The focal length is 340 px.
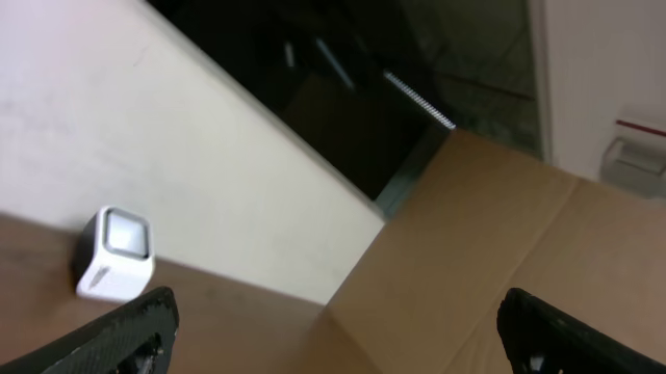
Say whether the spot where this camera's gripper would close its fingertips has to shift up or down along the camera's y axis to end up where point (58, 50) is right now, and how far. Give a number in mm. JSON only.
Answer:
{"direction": "up", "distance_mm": 214}

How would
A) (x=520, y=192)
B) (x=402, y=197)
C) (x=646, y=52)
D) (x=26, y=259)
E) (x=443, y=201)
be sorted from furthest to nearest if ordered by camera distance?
(x=402, y=197)
(x=443, y=201)
(x=520, y=192)
(x=646, y=52)
(x=26, y=259)

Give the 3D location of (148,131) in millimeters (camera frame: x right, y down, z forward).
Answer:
(-308, -92, 554)

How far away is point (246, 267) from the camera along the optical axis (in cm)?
83.5

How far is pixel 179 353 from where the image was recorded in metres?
0.47

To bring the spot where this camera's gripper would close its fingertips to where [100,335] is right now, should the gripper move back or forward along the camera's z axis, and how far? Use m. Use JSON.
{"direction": "back", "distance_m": 0.026}

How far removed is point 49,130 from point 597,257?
3.347ft

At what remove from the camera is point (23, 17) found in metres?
0.41

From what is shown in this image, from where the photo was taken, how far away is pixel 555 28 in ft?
1.68

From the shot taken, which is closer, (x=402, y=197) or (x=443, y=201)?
(x=443, y=201)

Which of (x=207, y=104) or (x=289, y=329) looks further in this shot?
(x=289, y=329)

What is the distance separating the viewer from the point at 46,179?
0.50 metres

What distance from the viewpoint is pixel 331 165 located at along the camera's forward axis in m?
0.90

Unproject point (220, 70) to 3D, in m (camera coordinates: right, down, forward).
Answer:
(-0.204, -0.208, 0.597)

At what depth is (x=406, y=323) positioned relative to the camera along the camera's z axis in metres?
0.92

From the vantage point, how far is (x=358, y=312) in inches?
40.13

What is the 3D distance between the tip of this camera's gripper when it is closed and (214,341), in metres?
0.54

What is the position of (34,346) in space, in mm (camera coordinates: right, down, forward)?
(-312, 166, 349)

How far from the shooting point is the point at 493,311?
79.6 cm

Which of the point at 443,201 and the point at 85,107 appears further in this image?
the point at 443,201

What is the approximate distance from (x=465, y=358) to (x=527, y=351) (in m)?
0.84

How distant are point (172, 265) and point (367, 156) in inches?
23.72

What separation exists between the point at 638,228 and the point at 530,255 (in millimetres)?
209

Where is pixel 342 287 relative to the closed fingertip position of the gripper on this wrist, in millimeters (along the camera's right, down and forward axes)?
(27, 288, 991)

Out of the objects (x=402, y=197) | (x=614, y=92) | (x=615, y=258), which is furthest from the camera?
(x=402, y=197)

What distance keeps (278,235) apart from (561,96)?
675 mm

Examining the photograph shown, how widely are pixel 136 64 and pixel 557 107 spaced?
75.0 centimetres
